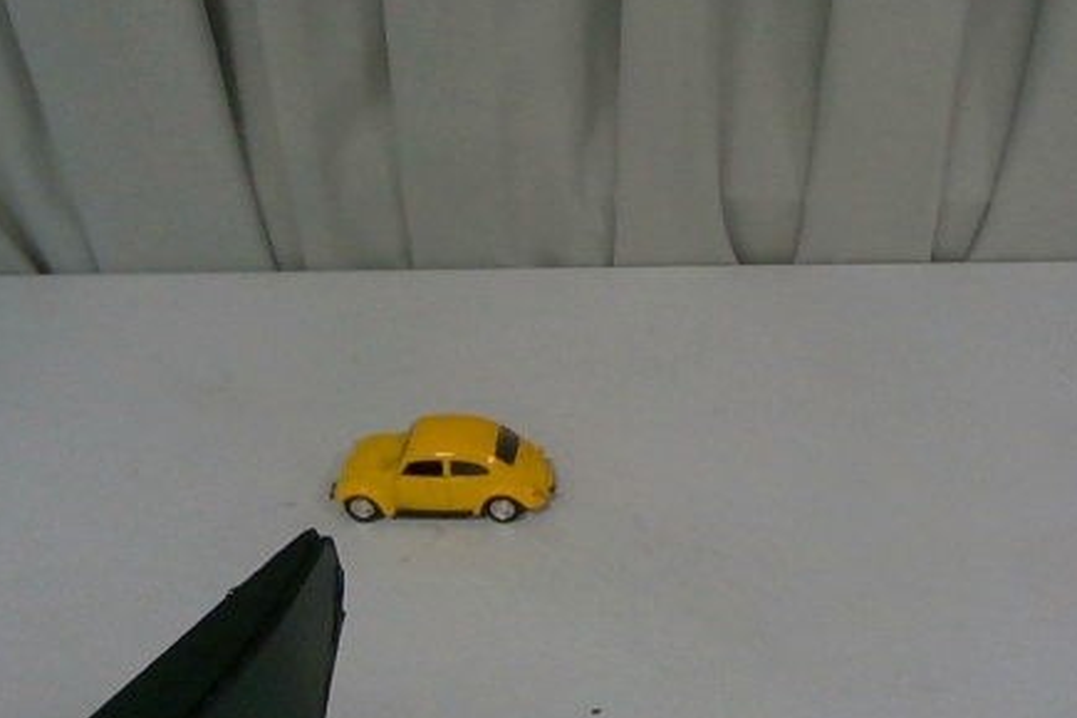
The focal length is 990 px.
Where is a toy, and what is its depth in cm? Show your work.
Pixel: (446, 476)
Opposite edges: (342, 467), (553, 467)
Apparent size = 553 - 342 = 211 px
Physical size: about 10.0 cm
Depth = focal length * physical size / apparent size = 990 * 10.0 / 211 = 46.9 cm
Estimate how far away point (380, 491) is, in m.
0.457
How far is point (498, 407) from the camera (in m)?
0.571
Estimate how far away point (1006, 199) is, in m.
0.619
